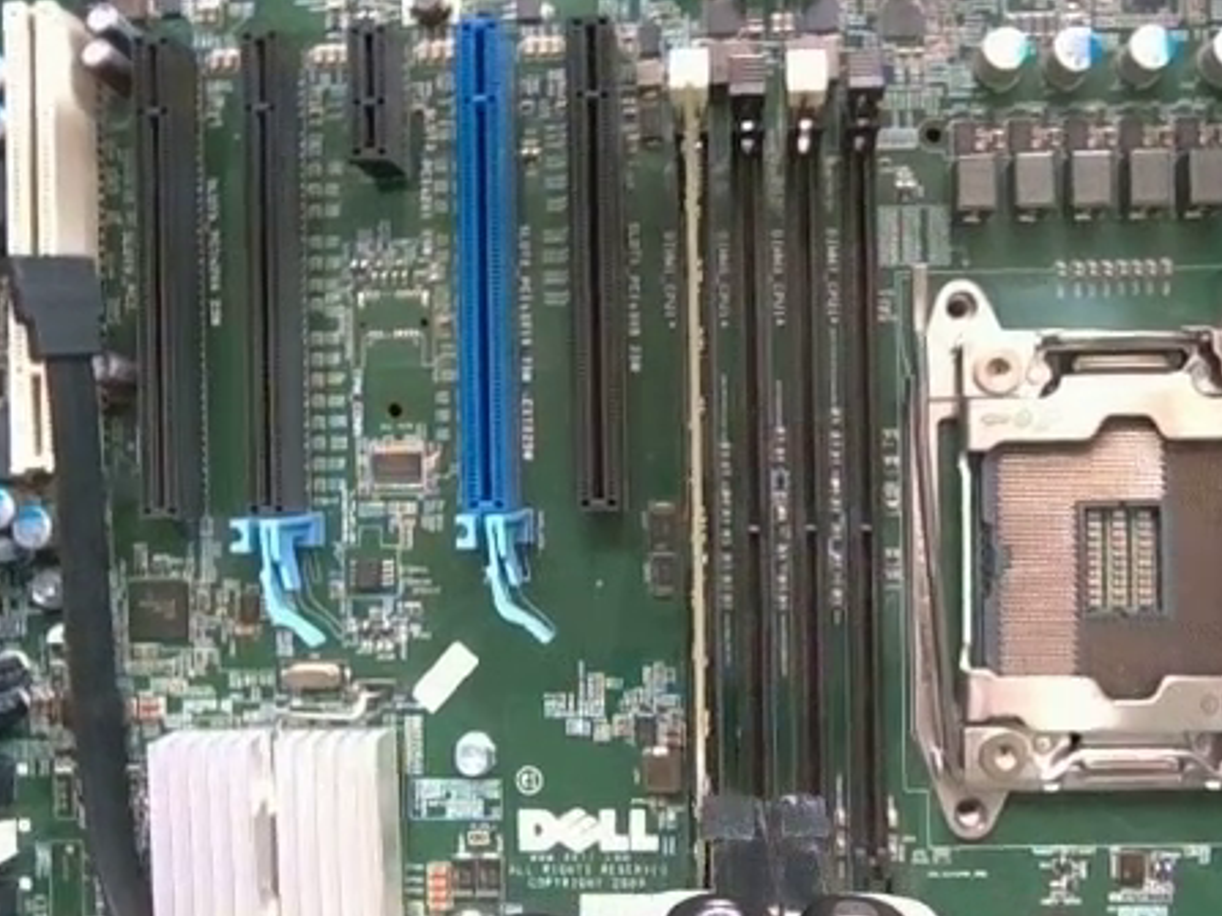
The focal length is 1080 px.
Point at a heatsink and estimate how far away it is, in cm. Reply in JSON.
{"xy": [274, 824], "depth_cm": 19.7}
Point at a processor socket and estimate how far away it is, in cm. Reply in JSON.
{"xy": [1119, 507], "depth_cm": 19.7}
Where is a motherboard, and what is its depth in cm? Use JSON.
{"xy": [487, 550], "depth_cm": 20.3}
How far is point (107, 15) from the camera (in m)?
0.195
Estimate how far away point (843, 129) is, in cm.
19.4
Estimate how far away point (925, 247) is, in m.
0.201
